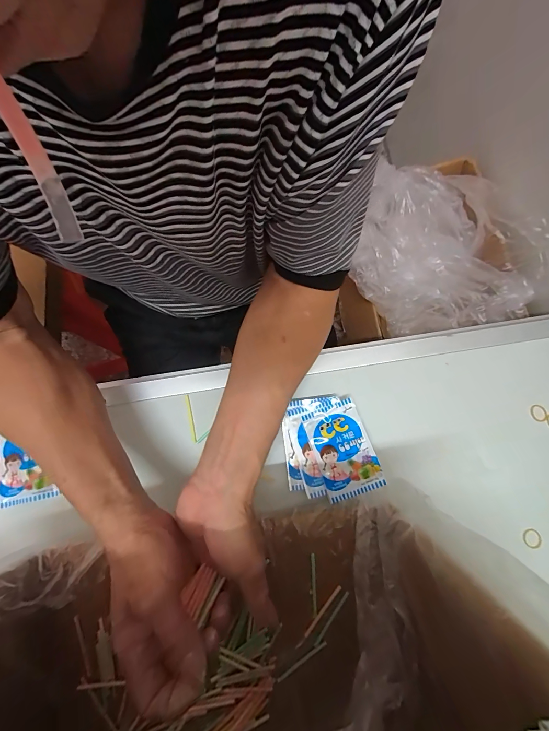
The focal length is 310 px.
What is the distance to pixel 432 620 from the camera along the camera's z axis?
0.756ft

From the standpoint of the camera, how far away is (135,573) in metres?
0.229

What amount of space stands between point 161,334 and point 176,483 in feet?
0.820

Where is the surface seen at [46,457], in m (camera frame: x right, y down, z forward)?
(-0.202, 0.081, 0.272)

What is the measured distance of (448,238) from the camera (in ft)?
2.068

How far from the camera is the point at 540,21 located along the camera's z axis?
45.9cm

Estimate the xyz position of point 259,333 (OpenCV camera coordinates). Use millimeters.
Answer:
(-15, -32, 307)

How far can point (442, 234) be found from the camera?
2.063ft

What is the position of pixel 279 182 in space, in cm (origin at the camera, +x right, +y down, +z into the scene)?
(0.3, -12.6, 21.0)

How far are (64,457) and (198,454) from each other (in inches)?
5.85

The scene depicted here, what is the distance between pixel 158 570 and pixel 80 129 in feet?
0.956

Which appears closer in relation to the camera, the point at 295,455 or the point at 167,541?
the point at 167,541

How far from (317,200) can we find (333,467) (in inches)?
10.84

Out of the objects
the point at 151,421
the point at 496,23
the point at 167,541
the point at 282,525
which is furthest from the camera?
the point at 496,23

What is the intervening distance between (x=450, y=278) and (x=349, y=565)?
1.775 feet

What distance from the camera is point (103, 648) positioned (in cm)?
33.2

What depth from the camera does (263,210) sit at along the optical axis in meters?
0.237

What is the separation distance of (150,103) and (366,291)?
0.580m

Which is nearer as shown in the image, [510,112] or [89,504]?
[89,504]

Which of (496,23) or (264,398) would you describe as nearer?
(264,398)

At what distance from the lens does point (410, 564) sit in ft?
0.829

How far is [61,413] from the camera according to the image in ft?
0.925

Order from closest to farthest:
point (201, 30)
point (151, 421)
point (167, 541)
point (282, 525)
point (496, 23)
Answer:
point (201, 30), point (167, 541), point (282, 525), point (151, 421), point (496, 23)
